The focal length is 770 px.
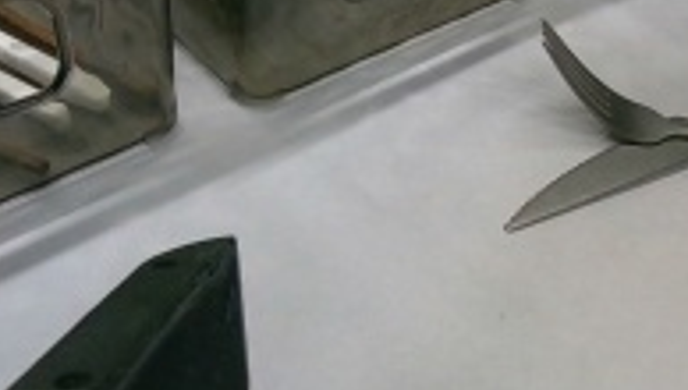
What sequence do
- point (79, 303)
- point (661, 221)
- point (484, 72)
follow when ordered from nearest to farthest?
1. point (79, 303)
2. point (661, 221)
3. point (484, 72)

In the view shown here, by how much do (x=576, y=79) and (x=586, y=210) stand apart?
6.1 centimetres

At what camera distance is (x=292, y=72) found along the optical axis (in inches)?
10.26

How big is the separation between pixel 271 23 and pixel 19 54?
7.8cm

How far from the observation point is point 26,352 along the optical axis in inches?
7.61

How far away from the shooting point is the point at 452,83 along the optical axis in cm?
28.4

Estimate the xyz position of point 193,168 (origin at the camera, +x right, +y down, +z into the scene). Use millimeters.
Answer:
(-44, -8, 241)

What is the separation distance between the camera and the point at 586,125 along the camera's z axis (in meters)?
0.28

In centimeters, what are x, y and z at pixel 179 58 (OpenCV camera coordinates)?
(-5.5, -4.6, 27.5)

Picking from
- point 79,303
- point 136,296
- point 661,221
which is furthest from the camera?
point 661,221

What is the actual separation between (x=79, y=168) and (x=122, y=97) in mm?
25

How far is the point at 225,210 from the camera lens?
23.0cm

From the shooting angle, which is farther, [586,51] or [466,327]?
[586,51]

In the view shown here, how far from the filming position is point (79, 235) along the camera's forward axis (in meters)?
0.22

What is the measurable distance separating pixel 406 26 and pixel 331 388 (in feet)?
0.49

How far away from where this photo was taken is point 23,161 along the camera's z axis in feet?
0.72

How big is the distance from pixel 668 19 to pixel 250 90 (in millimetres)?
197

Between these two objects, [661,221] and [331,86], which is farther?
[331,86]

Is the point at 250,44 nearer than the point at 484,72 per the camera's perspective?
Yes

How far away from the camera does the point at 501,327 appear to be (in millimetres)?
209

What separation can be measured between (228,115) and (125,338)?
0.614 ft

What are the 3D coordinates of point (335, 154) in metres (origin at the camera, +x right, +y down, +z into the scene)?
(-0.002, -0.013, 0.251)

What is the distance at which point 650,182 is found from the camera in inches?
10.10
